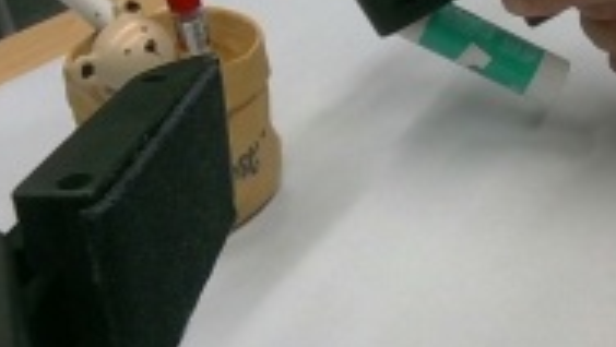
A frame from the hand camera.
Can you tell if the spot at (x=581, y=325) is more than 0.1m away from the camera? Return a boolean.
True
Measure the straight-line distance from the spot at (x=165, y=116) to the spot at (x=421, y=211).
0.230m
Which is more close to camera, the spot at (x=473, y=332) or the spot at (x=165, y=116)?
The spot at (x=165, y=116)
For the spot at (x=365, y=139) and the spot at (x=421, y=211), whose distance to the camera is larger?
The spot at (x=365, y=139)
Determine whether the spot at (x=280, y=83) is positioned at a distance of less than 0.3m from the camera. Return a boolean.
False
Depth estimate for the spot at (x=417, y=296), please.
0.273m
